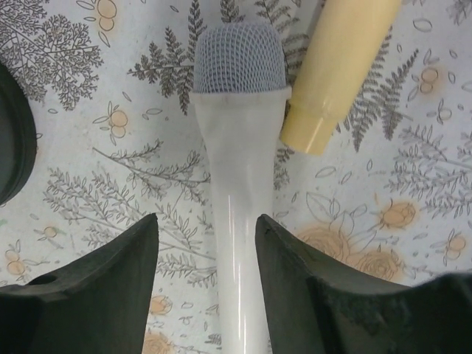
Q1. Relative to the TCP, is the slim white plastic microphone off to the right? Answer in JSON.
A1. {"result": true}

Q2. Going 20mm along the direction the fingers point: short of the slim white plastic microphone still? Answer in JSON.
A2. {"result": true}

